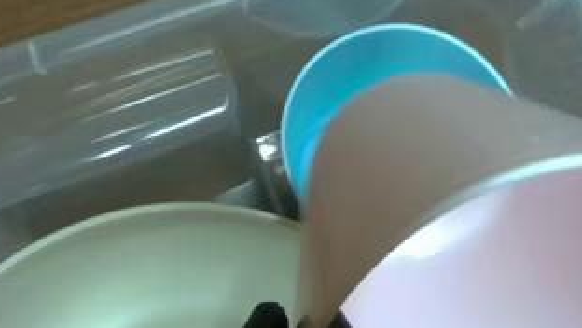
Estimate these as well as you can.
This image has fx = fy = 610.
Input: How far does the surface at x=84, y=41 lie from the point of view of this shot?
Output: about 14.2 cm
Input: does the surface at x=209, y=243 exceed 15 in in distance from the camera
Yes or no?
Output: no
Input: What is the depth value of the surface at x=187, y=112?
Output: about 20.2 cm
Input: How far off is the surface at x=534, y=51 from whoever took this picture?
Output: about 17.2 cm
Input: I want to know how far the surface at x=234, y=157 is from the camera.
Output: about 26.5 cm
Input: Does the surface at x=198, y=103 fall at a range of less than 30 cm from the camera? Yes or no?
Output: yes
